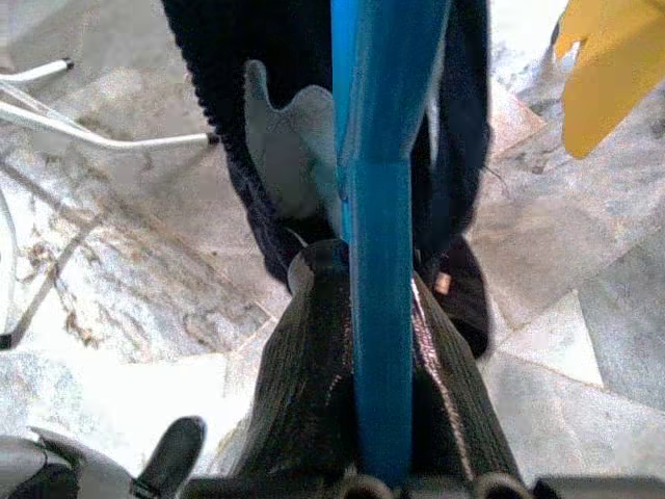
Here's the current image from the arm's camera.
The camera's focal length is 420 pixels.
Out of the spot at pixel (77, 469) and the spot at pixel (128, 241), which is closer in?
spot at pixel (77, 469)

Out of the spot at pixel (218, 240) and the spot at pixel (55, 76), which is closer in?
spot at pixel (218, 240)

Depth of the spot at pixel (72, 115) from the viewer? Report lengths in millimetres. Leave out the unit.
1001

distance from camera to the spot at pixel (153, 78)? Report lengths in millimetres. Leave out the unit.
1031

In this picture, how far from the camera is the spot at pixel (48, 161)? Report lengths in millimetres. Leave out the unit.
945

